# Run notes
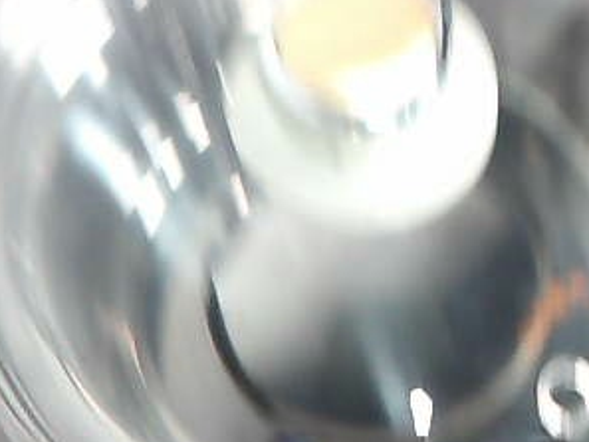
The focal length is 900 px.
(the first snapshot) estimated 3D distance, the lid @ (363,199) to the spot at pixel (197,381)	167 mm
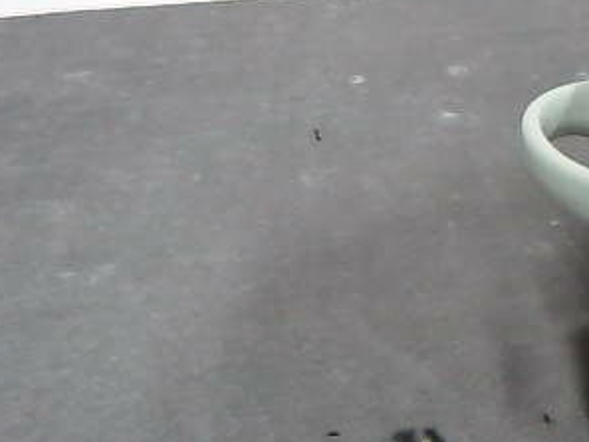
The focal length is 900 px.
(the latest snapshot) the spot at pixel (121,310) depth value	387 mm
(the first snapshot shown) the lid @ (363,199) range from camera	227 mm
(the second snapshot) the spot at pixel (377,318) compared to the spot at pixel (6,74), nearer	the spot at pixel (377,318)
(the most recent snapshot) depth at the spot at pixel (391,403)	315 mm
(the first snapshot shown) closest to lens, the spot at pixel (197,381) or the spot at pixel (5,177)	the spot at pixel (5,177)
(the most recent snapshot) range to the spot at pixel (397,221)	425 mm
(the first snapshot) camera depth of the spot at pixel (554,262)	375 mm
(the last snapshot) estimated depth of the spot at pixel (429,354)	336 mm
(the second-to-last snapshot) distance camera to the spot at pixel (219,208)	368 mm
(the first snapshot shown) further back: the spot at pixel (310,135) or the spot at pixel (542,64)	the spot at pixel (542,64)
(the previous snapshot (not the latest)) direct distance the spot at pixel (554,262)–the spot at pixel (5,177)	217 mm
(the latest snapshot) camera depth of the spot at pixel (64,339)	373 mm
